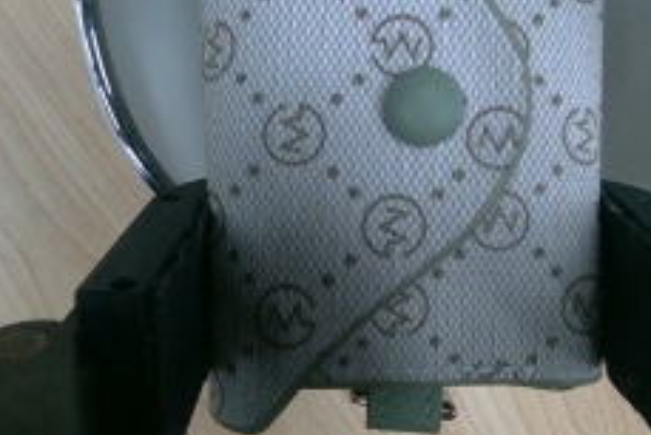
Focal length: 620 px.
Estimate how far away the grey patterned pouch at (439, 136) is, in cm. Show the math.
Real span ~ 4.9 cm
Edges: (208, 136), (598, 136)
Span in the image = 598 - 208 = 390 px
Distance from the camera = focal length * real span / span in the image = 620 * 4.9 / 390 = 7.8 cm
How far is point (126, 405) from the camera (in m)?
0.07
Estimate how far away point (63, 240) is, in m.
0.18
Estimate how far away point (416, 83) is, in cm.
7.3
